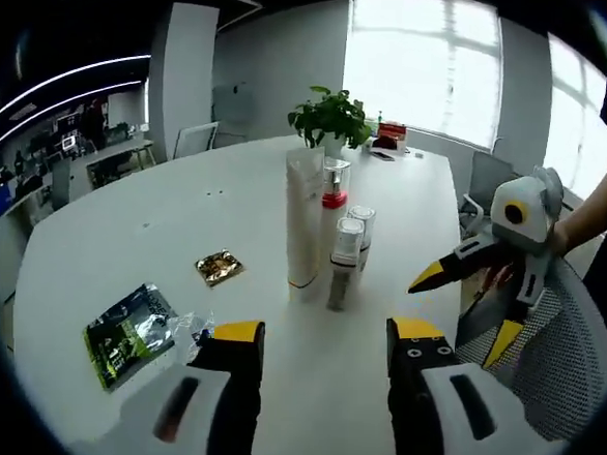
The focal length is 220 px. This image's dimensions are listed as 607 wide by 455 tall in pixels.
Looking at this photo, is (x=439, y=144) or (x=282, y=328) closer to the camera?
(x=282, y=328)

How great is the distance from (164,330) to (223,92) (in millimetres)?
3807

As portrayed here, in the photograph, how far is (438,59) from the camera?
1.423 metres

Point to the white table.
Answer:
(107,243)

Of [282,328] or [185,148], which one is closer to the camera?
[282,328]

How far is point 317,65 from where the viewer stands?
6.968 ft

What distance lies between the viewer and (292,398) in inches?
6.49

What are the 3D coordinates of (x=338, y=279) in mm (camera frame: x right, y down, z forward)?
(37, 57, 231)

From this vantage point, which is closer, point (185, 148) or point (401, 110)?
point (185, 148)

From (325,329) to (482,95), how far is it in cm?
252.8

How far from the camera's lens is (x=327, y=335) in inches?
9.16

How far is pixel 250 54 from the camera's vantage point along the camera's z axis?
2.447 meters

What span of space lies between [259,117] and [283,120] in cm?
43.1

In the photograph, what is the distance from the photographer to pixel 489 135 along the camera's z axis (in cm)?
147.8

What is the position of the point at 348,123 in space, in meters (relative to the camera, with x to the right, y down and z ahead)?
(0.188, -0.446, 0.852)

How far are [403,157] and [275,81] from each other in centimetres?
228.2

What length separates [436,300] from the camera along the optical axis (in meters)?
0.270

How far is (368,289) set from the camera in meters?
0.298
